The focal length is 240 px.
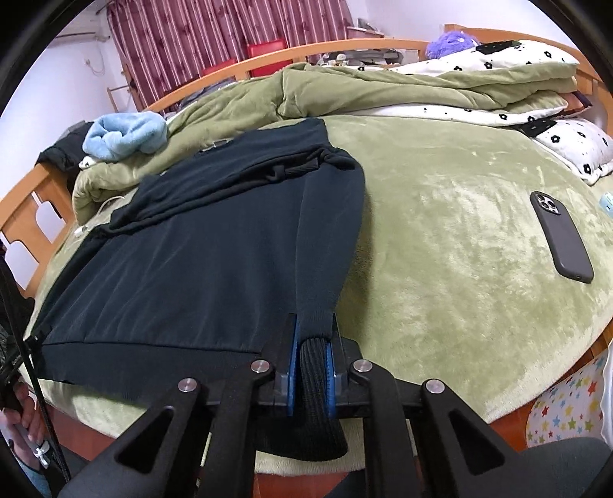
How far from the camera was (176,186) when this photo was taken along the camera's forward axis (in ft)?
1.281

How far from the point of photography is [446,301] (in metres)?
0.162

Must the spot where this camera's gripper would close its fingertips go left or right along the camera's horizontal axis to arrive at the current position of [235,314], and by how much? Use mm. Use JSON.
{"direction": "left", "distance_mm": 64}

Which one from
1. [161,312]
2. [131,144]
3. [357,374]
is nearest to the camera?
[357,374]

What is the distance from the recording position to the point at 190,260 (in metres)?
0.249

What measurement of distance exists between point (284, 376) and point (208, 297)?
154 millimetres

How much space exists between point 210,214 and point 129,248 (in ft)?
0.563

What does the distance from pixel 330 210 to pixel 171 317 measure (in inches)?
7.19

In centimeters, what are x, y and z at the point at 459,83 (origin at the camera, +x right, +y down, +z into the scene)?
(39.3, -46.9, 39.7)

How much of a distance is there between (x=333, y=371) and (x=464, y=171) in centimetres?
33.2

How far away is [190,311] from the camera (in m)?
0.195

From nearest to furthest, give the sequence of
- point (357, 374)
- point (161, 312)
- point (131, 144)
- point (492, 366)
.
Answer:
point (357, 374) → point (492, 366) → point (161, 312) → point (131, 144)

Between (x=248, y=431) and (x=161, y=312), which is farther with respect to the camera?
(x=161, y=312)

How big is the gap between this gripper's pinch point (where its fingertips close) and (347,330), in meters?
0.048

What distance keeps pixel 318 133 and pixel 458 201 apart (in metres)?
0.310

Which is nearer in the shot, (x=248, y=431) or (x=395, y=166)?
(x=248, y=431)

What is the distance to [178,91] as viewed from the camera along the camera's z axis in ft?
2.549

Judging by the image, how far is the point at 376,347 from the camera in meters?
0.154

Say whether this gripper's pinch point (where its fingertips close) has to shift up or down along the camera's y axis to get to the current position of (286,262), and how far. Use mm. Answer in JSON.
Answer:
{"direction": "up", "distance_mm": 35}

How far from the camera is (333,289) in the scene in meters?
0.146

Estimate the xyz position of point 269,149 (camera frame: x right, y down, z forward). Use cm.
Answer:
(-7.9, -21.3, 41.2)

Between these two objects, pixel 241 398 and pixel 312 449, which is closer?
pixel 241 398

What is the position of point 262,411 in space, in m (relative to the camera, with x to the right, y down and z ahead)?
(-0.016, 0.051, 0.067)

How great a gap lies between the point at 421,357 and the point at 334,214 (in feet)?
0.460

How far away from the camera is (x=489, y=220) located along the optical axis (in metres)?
0.202

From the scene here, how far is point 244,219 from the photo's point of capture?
284 mm

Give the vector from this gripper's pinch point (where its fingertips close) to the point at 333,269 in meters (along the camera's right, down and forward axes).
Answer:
(0.014, -0.030, 0.030)
